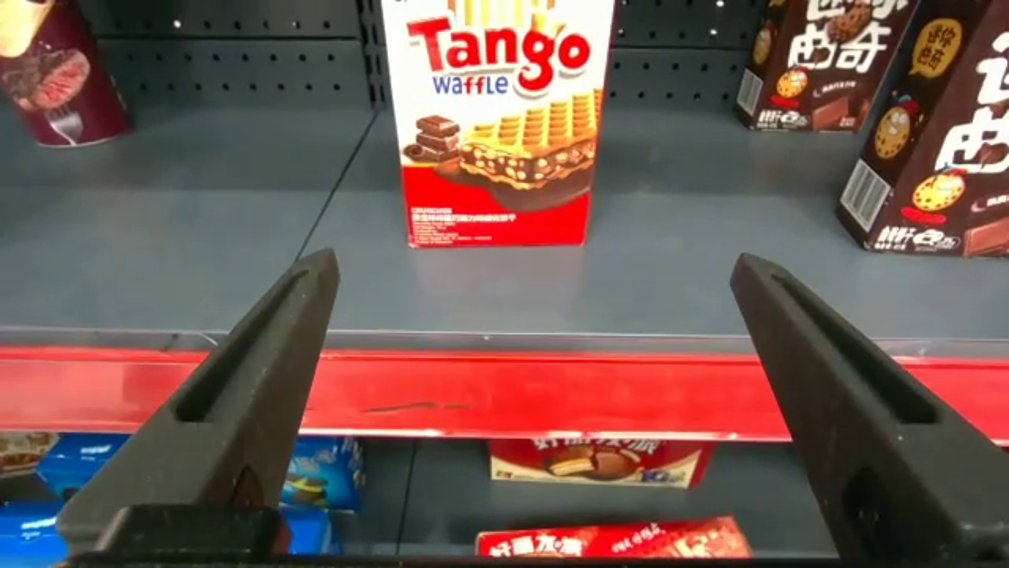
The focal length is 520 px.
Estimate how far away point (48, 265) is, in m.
0.28
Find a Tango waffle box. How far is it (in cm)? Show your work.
Pixel: (495, 60)
Opposite edges: (396, 123), (598, 123)
Apparent size = 598 - 396 = 202 px
Real size ≈ 9.5 cm
Depth = focal length · real size / apparent size = 520 · 9.5 / 202 = 24.5 cm
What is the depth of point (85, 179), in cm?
35.8
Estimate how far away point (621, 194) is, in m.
0.34
